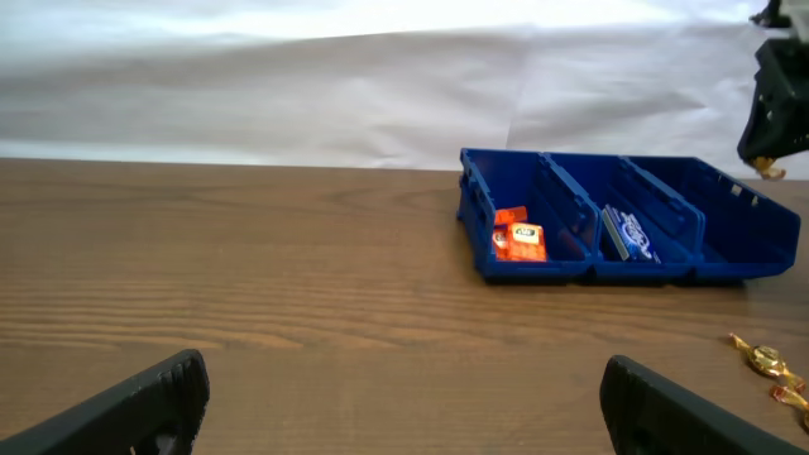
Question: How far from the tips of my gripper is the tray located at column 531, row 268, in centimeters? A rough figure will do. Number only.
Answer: 31

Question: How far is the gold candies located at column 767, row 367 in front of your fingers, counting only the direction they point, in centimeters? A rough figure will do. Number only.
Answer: 18

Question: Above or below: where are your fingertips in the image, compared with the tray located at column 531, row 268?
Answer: below

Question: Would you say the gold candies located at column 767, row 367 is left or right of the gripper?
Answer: right

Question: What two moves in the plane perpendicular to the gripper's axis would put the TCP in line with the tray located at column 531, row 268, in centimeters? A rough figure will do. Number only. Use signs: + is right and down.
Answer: [11, 13]

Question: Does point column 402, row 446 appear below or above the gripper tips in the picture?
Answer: below

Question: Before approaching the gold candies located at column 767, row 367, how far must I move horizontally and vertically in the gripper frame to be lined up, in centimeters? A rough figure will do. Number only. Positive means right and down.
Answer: [27, 16]

